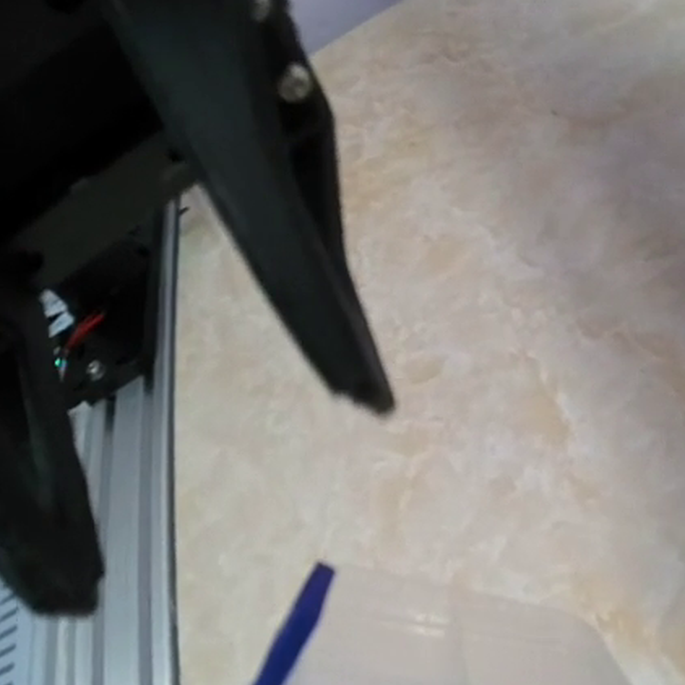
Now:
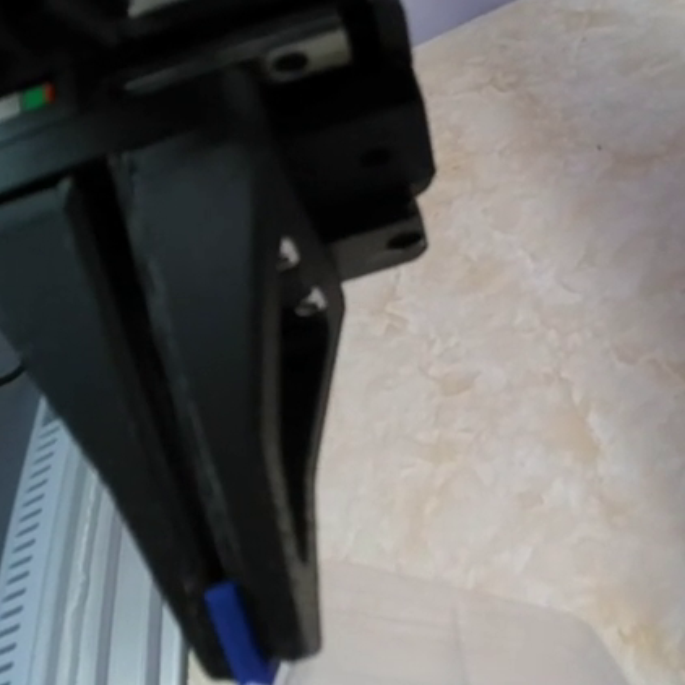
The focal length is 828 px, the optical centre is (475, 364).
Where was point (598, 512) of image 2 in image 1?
[570, 495]
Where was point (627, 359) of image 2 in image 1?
[592, 334]
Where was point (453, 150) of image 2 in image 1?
[408, 126]
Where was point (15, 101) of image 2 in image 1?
out of view
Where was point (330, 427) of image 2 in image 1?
[301, 424]
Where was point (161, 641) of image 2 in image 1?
[152, 654]
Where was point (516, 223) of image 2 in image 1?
[475, 198]
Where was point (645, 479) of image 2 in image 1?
[616, 459]
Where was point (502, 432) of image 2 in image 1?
[471, 418]
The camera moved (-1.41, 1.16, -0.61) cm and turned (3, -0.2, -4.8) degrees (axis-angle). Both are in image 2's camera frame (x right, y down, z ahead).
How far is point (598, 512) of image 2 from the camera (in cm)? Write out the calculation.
Same point in image 1: (570, 495)
Lens distortion: small
Corrected for the turn = (570, 495) rotated by (-3, 0.2, 4.8) degrees = (561, 548)
Shift in x = 561 - 598 = -37 px
Pixels from centre = 561 - 475 = 86 px
Depth = (focal length * move right - pixels from centre * move ahead) / shift = (828 * (-1.41) - 86 * (-0.61)) / (-37) = (-1167.48 - (-52.46)) / (-37) = -1115.02 / (-37) = 30.1 cm
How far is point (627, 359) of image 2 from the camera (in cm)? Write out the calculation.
Same point in image 1: (592, 334)
Lens distortion: small
Corrected for the turn = (592, 334) rotated by (-3, 0.2, 4.8) degrees = (595, 387)
Shift in x = 595 - 627 = -32 px
Pixels from centre = 595 - 475 = 120 px
Depth = (focal length * move right - pixels from centre * move ahead) / shift = (828 * (-1.41) - 120 * (-0.61)) / (-32) = (-1167.48 - (-73.2)) / (-32) = -1094.28 / (-32) = 34.2 cm
